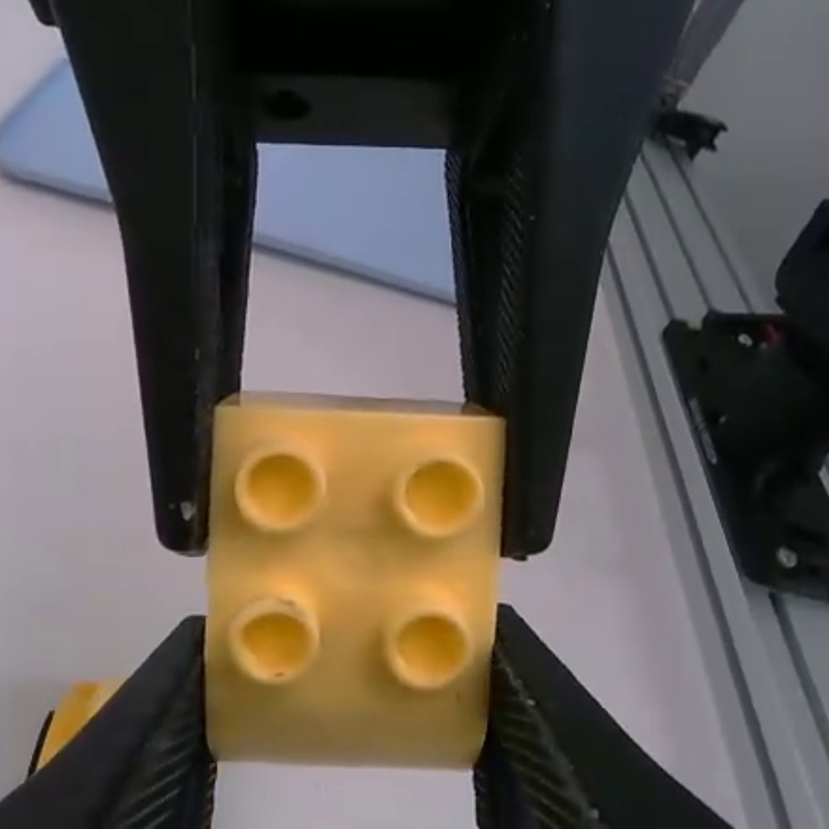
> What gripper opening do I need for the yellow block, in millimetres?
Around 31 millimetres.
